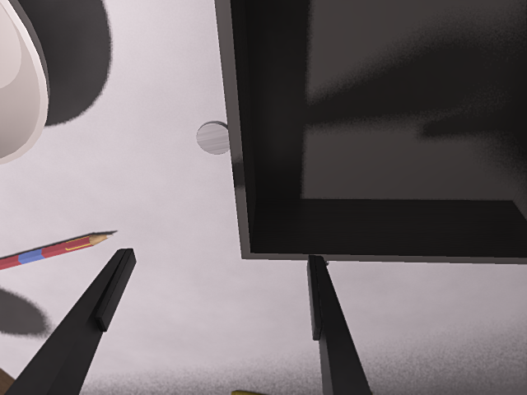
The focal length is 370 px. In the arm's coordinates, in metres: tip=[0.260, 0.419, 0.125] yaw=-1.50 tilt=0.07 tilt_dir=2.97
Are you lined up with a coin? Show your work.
Coin: pixel (213, 137)
Spot straight below the gripper: (242, 137)
Gap right in the image ~ -0.015 m
Gap up in the image ~ 0.001 m
Image right, in the arm's axes = (cos(yaw), sin(yaw)) = (cos(-1.50), sin(-1.50)) = (0.071, -0.997)
Image up, in the arm's axes = (-sin(yaw), cos(yaw)) = (0.997, 0.071)
Move = gap right * image right + gap up * image up = -0.015 * (0.071, -0.997) + 0.001 * (0.997, 0.071) = (0.000, 0.015) m
Target = tip + move = (0.260, 0.419) + (0.000, 0.015) = (0.260, 0.434) m
Length of the move = sqrt(0.000**2 + 0.015**2) = 0.015 m
Lined up (within 0.02 m)? 0.015 < 0.02, so yes
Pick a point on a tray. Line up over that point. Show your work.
Tray: pixel (377, 128)
Spot straight below the gripper: (242, 137)
Gap right in the image ~ 0.068 m
Gap up in the image ~ 0.010 m
Image right, in the arm's axes = (cos(yaw), sin(yaw)) = (cos(-1.50), sin(-1.50)) = (0.071, -0.997)
Image up, in the arm's axes = (-sin(yaw), cos(yaw)) = (0.997, 0.071)
Move = gap right * image right + gap up * image up = 0.068 * (0.071, -0.997) + 0.010 * (0.997, 0.071) = (0.015, -0.067) m
Target = tip + move = (0.260, 0.419) + (0.015, -0.067) = (0.275, 0.352) m
Length of the move = sqrt(0.015**2 + (-0.067)**2) = 0.069 m
Lined up before the move (within 0.02 m)? 0.069 >= 0.02, so no
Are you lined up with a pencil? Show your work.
Pencil: pixel (53, 250)
Spot straight below the gripper: (242, 137)
Gap right in the image ~ -0.132 m
Gap up in the image ~ -0.090 m
Image right, in the arm's axes = (cos(yaw), sin(yaw)) = (cos(-1.50), sin(-1.50)) = (0.071, -0.997)
Image up, in the arm's axes = (-sin(yaw), cos(yaw)) = (0.997, 0.071)
Move = gap right * image right + gap up * image up = -0.132 * (0.071, -0.997) + (-0.090) * (0.997, 0.071) = (-0.099, 0.125) m
Target = tip + move = (0.260, 0.419) + (-0.099, 0.125) = (0.161, 0.544) m
Length of the move = sqrt((-0.099)**2 + 0.125**2) = 0.159 m
Lined up (within 0.02 m)? 0.159 >= 0.02, so no
